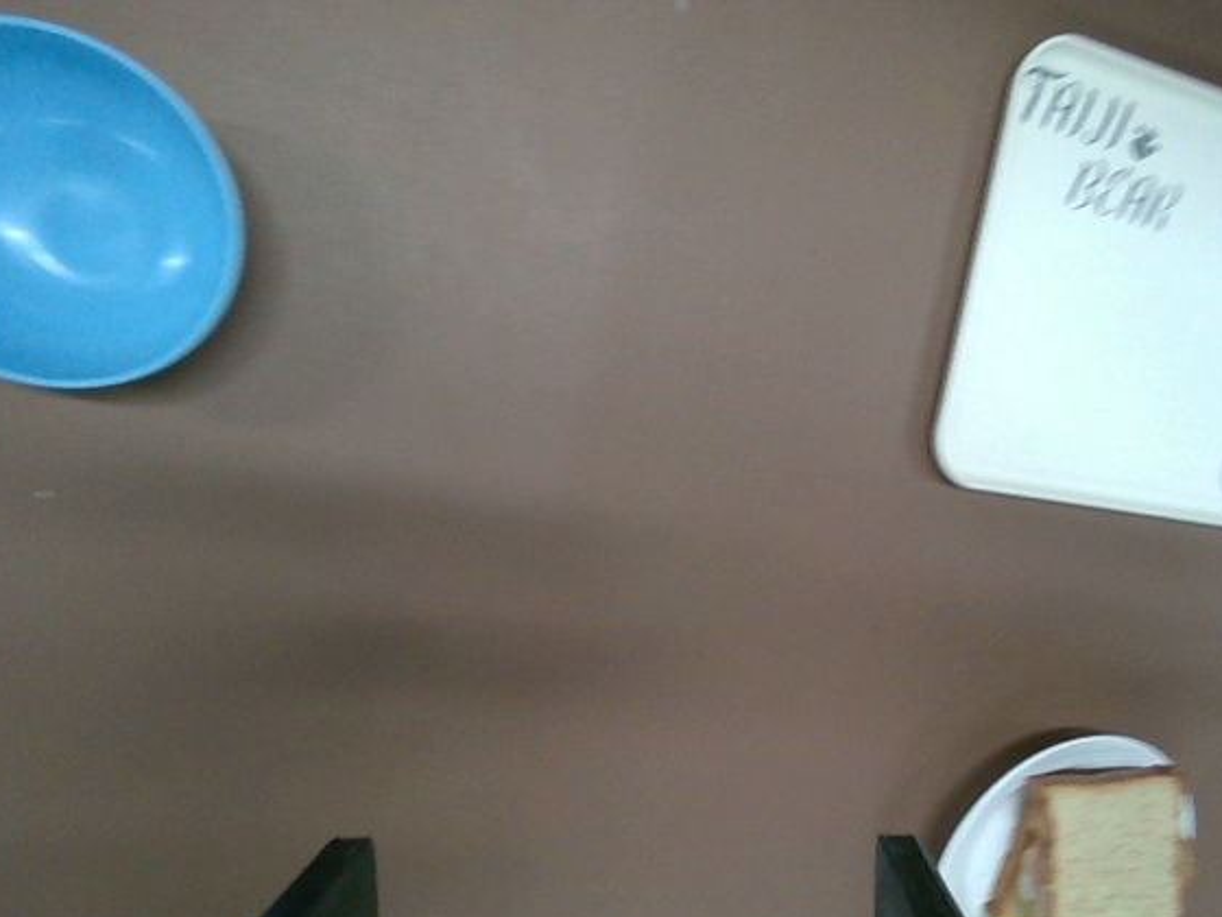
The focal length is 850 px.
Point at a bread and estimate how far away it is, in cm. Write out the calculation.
Pixel: (1098, 863)
Edges: (1010, 851), (1186, 884)
Size in the image = sqrt((1186 - 1010)^2 + (884 - 851)^2) = 179 px
Real size ≈ 12.0 cm
Depth = focal length * real size / size in the image = 850 * 12.0 / 179 = 57.0 cm
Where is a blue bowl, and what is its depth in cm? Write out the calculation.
Pixel: (110, 208)
Edges: (110, 49), (110, 383)
Size in the image = 383 - 49 = 334 px
Real size ≈ 12.9 cm
Depth = focal length * real size / size in the image = 850 * 12.9 / 334 = 32.8 cm
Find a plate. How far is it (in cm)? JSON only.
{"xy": [976, 850], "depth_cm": 59.6}
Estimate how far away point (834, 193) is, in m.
0.468
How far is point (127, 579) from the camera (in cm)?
40.7
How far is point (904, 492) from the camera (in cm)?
52.4
